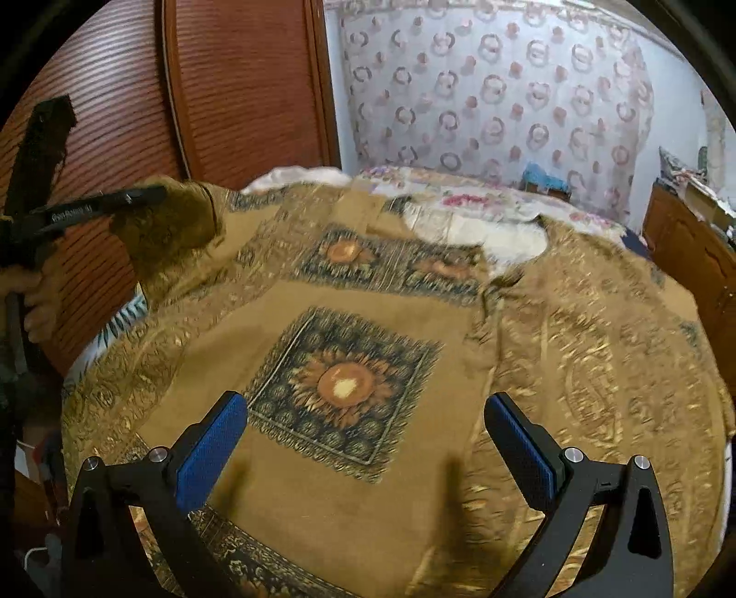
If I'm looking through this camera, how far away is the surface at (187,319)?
~0.226 metres
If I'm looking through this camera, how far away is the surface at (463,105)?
~1.425 metres
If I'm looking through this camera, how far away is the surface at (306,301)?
~0.246 metres
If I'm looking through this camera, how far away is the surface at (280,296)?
~0.252 metres
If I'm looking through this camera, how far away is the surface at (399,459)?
~0.144 metres
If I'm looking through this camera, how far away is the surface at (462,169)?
~1.739 metres
